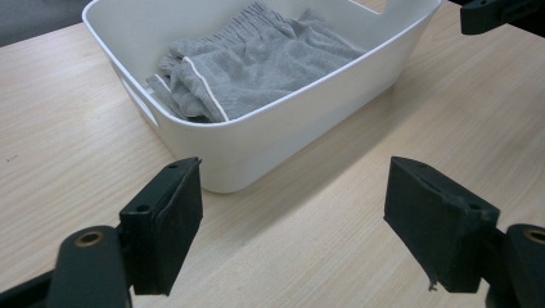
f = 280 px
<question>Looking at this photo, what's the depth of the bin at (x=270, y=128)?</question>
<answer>183 mm.</answer>
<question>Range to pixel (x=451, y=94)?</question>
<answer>About 317 mm from the camera.</answer>
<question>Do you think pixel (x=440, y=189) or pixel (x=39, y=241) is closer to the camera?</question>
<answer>Pixel (x=440, y=189), I think.</answer>
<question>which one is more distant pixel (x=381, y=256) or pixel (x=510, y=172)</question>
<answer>pixel (x=510, y=172)</answer>
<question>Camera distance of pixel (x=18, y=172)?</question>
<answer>I'd estimate 244 mm.</answer>
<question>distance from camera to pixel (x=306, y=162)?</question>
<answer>256 mm.</answer>
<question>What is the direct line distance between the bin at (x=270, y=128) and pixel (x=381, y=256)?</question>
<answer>It's about 126 mm.</answer>
